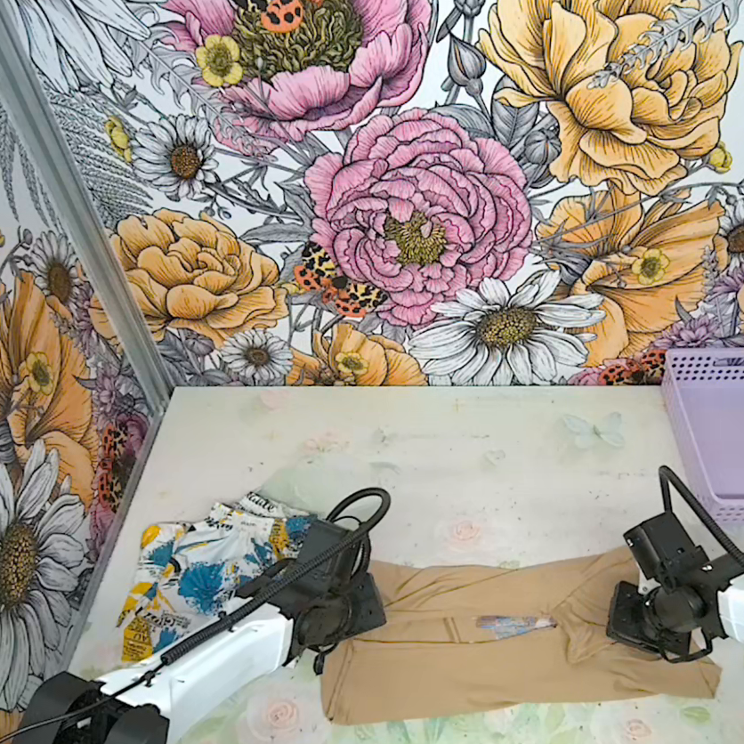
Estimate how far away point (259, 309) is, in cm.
114.6
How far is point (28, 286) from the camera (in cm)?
89.4
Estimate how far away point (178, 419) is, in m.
1.213
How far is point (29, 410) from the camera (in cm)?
89.2
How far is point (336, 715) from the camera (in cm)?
85.5
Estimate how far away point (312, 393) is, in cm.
125.4
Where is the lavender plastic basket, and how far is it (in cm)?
(741, 419), 121.3 cm
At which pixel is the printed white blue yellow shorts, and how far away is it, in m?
(189, 577), 0.960 m
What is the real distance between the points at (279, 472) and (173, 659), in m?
0.636
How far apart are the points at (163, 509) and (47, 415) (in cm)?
22.5
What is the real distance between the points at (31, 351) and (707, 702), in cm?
100.0
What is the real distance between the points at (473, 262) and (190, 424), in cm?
56.6
